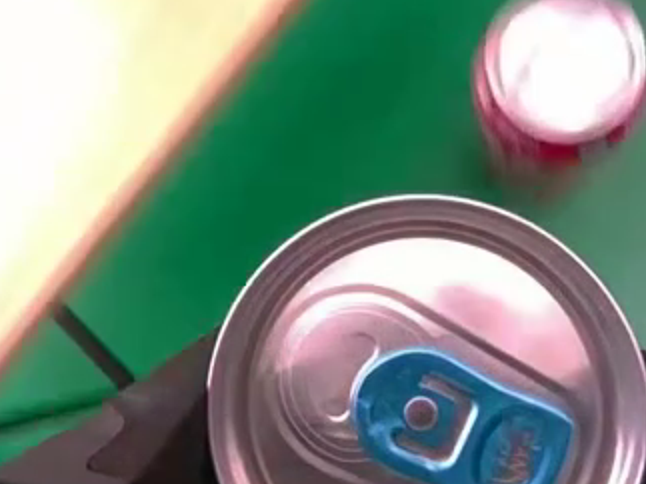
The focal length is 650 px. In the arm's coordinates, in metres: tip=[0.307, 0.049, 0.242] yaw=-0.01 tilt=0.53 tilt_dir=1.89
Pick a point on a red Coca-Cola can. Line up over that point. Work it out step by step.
Red Coca-Cola can: pixel (563, 67)
Where the gripper would land: (407, 348)
Error right in the image ≈ 0.044 m
Error up in the image ≈ 0.096 m
Image right, in the arm's axes = (cos(yaw), sin(yaw)) = (cos(-0.01), sin(-0.01)) = (1.000, -0.010)
Image up, in the arm's axes = (-sin(yaw), cos(yaw)) = (0.010, 1.000)
Move = error right × image right + error up × image up = 0.044 × (1.000, -0.010) + 0.096 × (0.010, 1.000) = (0.045, 0.096) m
New position = tip + move = (0.307, 0.049) + (0.045, 0.096) = (0.352, 0.145) m
Distance to move = √(0.045² + 0.096²) = 0.106 m
Lined up to begin with (within 0.02 m)? 0.106 ≥ 0.02, so no
